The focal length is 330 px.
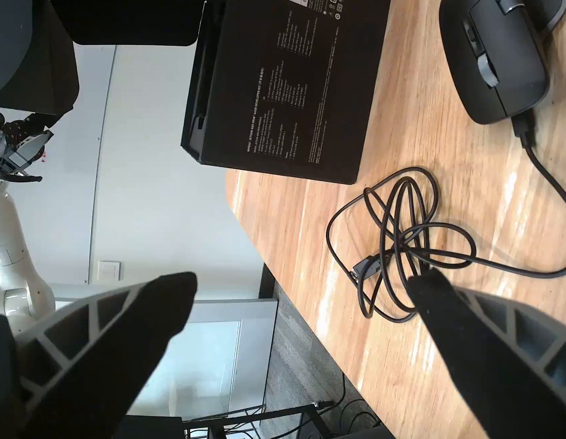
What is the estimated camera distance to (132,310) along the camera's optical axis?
8.0 cm

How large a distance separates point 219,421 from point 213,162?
1.490m

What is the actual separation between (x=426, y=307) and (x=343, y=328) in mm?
254

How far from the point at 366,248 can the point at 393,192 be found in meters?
0.082

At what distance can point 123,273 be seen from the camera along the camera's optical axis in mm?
2043

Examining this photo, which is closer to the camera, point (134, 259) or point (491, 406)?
point (491, 406)

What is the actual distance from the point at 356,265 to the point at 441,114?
14.7 centimetres

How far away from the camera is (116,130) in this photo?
72.85 inches

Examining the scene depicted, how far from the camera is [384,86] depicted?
0.959ft

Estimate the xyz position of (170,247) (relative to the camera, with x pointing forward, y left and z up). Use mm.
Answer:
(2118, 731, -182)

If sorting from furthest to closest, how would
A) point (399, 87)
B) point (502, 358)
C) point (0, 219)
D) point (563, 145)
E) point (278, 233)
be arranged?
point (0, 219) → point (278, 233) → point (399, 87) → point (563, 145) → point (502, 358)

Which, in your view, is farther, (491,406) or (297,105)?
(297,105)

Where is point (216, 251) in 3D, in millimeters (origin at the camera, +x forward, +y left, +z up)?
(2240, 453, -220)

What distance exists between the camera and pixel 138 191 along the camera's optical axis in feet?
6.471

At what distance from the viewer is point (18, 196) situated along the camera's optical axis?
5.648 ft

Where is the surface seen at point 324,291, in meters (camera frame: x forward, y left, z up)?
(0.369, -0.046, -0.082)

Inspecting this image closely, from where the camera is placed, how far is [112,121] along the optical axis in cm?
183.3

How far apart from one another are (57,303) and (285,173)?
81.81 inches

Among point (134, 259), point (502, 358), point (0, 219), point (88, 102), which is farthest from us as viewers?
point (134, 259)

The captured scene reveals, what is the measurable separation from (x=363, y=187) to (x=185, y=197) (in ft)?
6.257

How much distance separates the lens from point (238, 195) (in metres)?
0.743

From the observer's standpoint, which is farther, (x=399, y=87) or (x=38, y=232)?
(x=38, y=232)

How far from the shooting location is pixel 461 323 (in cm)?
7.5
